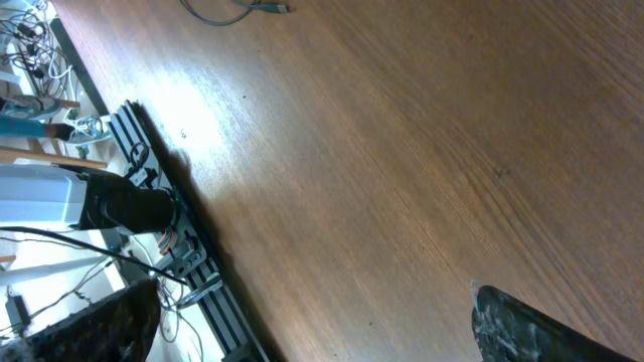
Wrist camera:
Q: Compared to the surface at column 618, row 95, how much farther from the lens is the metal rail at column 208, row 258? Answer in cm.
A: The gap is 13.8 cm.
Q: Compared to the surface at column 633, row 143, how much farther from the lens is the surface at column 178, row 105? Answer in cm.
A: The gap is 20.0 cm.
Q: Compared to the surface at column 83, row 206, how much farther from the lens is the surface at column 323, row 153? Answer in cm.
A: The gap is 8.8 cm.
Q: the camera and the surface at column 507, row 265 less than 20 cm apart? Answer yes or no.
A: No.
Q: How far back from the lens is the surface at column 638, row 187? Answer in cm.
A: Roughly 31.3 cm from the viewpoint.
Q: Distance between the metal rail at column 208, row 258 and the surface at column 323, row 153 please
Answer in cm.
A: Around 22.0 cm, point to point.
